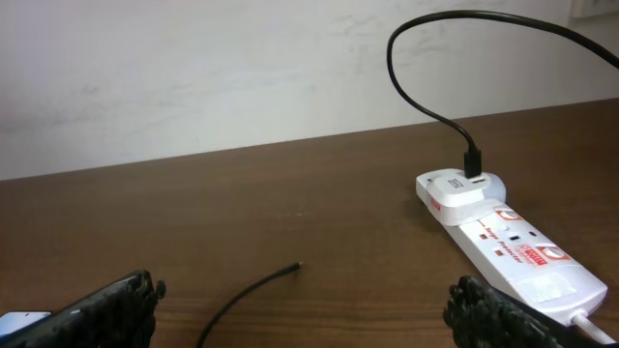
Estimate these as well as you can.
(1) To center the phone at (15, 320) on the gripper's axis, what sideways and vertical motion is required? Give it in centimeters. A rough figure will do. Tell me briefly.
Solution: The gripper should go 32 cm left and 22 cm down.
